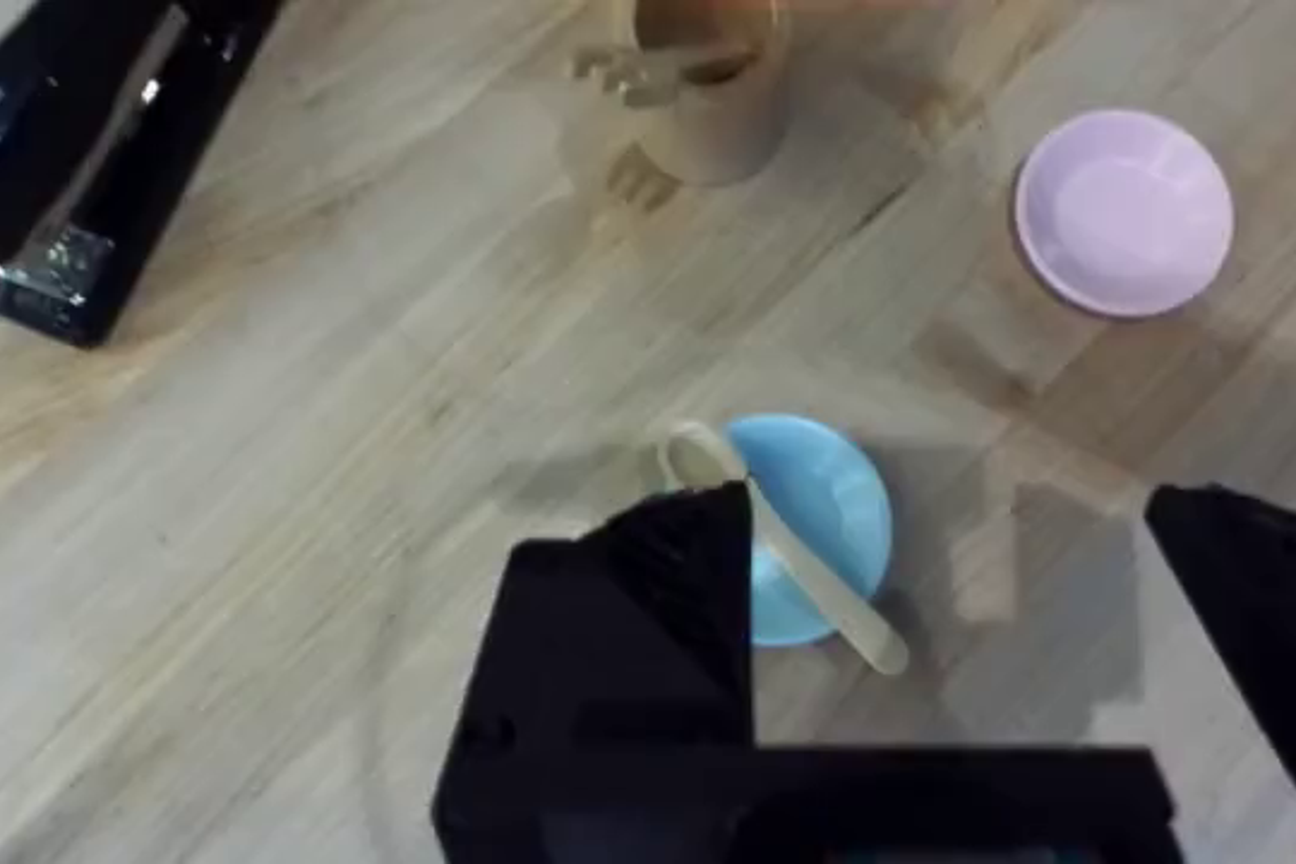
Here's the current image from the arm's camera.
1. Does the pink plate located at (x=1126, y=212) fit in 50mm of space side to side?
no
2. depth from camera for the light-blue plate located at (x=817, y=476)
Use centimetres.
The camera is 30.3cm from the light-blue plate located at (x=817, y=476).
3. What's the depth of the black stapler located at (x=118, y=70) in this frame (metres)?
Roughly 0.285m from the viewpoint.
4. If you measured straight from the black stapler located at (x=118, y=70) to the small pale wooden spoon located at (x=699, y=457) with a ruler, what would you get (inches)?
About 8.9in, straight-line.
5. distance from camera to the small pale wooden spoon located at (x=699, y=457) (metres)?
The depth is 0.293m.
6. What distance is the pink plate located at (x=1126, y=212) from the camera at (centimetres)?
Maybe 32.5cm.
